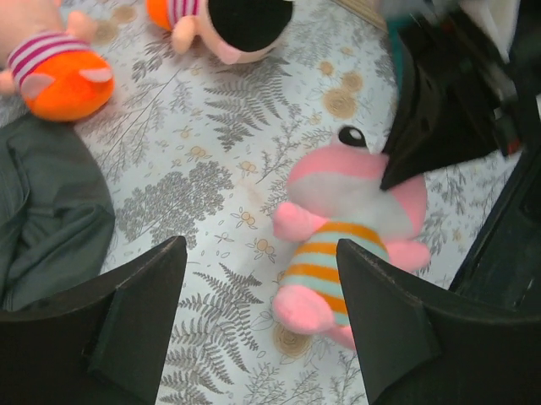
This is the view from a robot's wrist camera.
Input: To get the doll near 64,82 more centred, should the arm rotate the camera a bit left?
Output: yes
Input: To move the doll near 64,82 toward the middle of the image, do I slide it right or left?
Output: right
